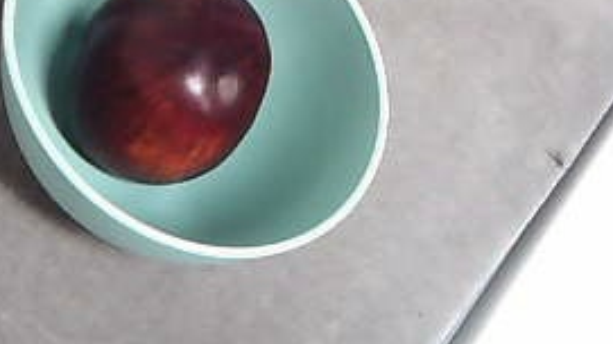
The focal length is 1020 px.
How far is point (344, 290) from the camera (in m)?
0.356
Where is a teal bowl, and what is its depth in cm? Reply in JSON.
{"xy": [299, 173], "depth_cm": 32.7}
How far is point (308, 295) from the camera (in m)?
0.349
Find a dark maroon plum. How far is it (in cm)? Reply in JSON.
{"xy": [173, 66], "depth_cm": 28.5}
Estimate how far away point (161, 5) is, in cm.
29.0
